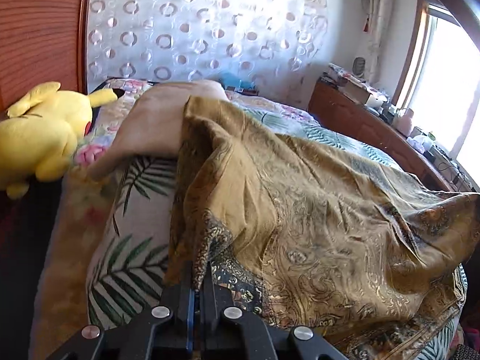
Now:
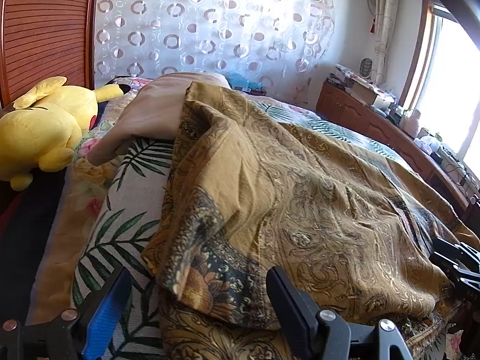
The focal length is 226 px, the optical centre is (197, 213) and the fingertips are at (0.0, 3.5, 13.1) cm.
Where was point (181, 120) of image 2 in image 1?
[181, 138]
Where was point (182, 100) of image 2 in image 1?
[181, 116]
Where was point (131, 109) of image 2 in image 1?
[130, 124]
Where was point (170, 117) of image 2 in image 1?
[170, 133]
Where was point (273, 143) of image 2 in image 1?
[271, 157]
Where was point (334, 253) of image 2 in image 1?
[329, 267]
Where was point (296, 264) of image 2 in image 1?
[296, 277]
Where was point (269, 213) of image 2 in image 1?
[275, 230]
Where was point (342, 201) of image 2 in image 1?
[335, 215]
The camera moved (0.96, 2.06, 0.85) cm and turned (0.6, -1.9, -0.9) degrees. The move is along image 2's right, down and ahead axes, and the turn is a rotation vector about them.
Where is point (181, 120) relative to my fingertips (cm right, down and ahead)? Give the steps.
Match in image 1: (181, 138)
Lens distortion: too large to triangulate
Estimated depth ≈ 22.1 cm
Right of the camera ≈ -1.7 cm
Down from the camera ≈ -9.7 cm
From the fingertips = (right, down, depth) − fingertips = (-1.7, -9.7, 22.1) − (0.0, 3.5, 13.1) = (-1.7, -13.2, 9.0) cm
Between the fingers? no
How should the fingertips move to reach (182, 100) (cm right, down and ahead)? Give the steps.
Match in image 1: (181, 116)
Lens distortion: too large to triangulate
Estimated depth ≈ 25.7 cm
Right of the camera ≈ -1.9 cm
Down from the camera ≈ -14.1 cm
From the fingertips = (right, down, depth) − fingertips = (-1.9, -14.1, 25.7) − (0.0, 3.5, 13.1) = (-1.9, -17.6, 12.6) cm
Between the fingers? no
